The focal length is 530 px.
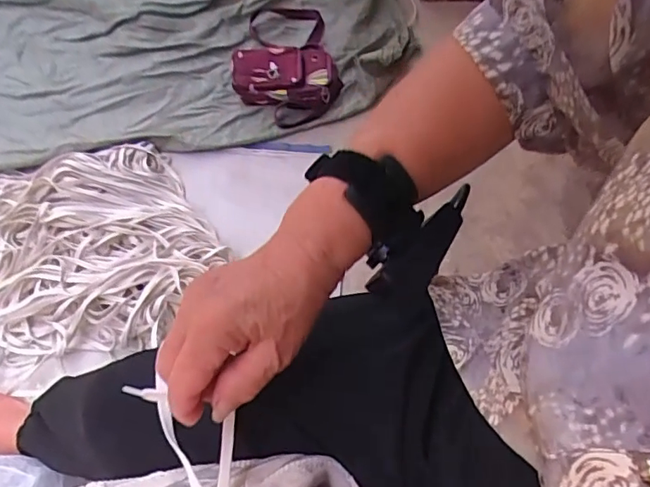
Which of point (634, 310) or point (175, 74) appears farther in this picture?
point (175, 74)

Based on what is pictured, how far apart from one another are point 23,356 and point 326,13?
89.5cm

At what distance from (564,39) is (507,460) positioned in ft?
0.706

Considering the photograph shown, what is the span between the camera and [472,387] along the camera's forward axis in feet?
0.994

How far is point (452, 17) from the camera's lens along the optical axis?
1.229m

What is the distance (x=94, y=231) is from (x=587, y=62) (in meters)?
0.726

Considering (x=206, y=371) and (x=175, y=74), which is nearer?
(x=206, y=371)

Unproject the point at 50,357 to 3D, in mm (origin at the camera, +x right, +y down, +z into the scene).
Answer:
(-395, 165, 753)

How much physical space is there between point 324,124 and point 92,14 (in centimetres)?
54.2

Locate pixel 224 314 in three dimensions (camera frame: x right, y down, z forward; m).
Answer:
(-0.052, 0.037, 0.273)

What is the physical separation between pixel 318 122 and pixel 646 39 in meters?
0.775

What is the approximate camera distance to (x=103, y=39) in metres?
1.054

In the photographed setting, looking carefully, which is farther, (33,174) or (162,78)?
(162,78)

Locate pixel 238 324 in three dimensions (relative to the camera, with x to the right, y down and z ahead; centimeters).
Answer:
(-4.5, 4.2, 27.3)

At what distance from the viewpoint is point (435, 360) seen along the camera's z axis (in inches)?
13.52

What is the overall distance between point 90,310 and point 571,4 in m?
0.705

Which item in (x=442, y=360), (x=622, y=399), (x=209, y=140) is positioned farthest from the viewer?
(x=209, y=140)

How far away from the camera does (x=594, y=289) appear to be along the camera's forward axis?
0.231 metres

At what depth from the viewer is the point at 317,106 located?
1000 millimetres

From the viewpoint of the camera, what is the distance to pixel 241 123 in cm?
97.6

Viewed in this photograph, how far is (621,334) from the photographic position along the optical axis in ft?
0.686

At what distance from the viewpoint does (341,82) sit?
1041 mm

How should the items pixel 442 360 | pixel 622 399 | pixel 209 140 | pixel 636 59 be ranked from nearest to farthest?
pixel 622 399, pixel 636 59, pixel 442 360, pixel 209 140
